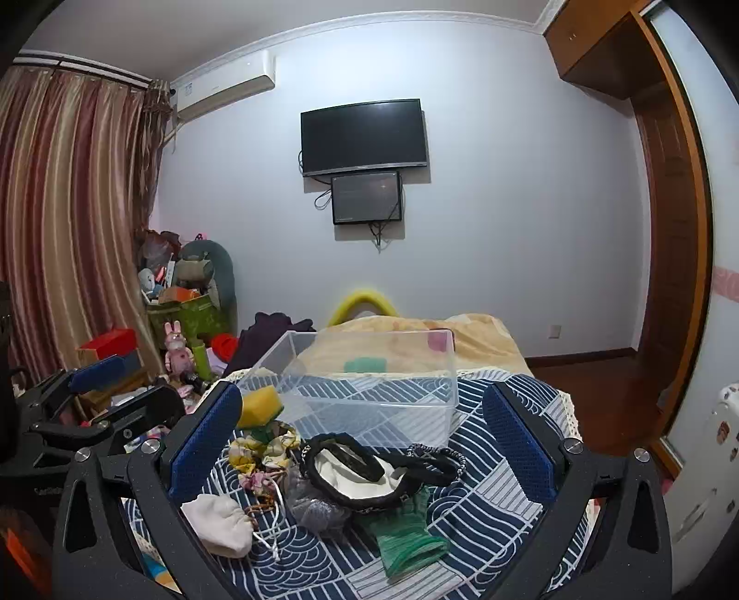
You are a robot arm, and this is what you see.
Next: the surface at <581, 285> or the pink rabbit toy located at <177, 349>, which is closer to the camera?
pink rabbit toy located at <177, 349>
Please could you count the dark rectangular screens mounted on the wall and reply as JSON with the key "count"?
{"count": 2}
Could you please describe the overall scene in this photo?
This is an indoor room with pale walls, long striped curtains on the left and a wooden door on the right. In the foreground, a clear plastic container and a jumble of cloth and other small items rest on a patterned cover, with dark gripper jaws on either side. Toys and other belongings are piled up near the curtains.
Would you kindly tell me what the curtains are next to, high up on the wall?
The curtains are next to a white air conditioner.
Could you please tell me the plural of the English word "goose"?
Geese
how far between the pink rabbit toy located at <177, 349> and the surface at <314, 325>
I need it in metres. Digits only.
0.96
